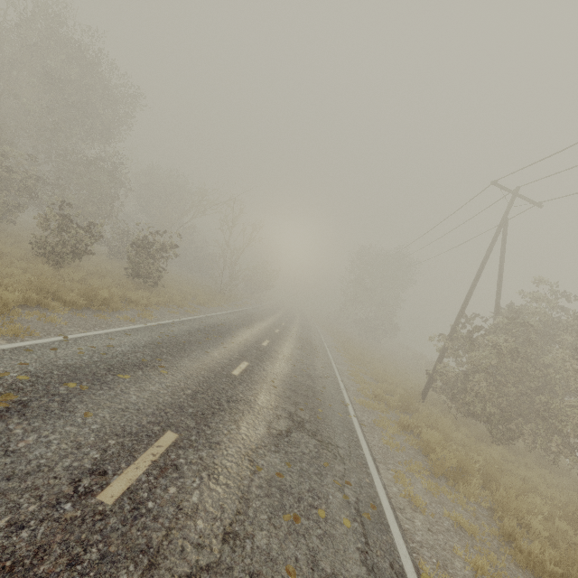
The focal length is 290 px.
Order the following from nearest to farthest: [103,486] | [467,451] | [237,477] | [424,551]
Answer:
[103,486], [237,477], [424,551], [467,451]

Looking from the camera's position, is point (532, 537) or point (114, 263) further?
point (114, 263)

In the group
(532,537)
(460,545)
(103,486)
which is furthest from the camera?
(532,537)

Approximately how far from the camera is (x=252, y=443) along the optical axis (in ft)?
16.2

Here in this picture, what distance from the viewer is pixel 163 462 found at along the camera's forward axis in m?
3.72

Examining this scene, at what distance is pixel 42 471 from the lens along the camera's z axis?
298cm

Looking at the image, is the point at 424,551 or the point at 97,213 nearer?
the point at 424,551

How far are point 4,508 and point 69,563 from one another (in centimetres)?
81

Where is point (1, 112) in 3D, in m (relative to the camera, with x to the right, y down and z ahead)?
(-16.30, -10.00, 16.38)

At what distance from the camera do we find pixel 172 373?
647cm

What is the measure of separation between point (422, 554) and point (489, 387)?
31.4 feet

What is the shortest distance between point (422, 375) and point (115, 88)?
106 ft

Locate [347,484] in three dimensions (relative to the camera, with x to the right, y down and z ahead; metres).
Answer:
(0.99, 3.33, 4.92)

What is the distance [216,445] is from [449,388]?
48.7 feet

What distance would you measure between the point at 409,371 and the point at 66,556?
27312mm

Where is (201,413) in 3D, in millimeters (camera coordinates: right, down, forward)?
(-1589, 2264, 5270)

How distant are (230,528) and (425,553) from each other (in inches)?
126

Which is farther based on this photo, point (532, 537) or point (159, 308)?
point (159, 308)

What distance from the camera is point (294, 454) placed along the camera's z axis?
5164 millimetres

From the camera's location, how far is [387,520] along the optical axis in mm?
4492

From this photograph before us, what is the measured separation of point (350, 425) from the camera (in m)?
7.74

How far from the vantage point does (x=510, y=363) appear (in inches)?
480

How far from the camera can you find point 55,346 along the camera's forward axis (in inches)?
232
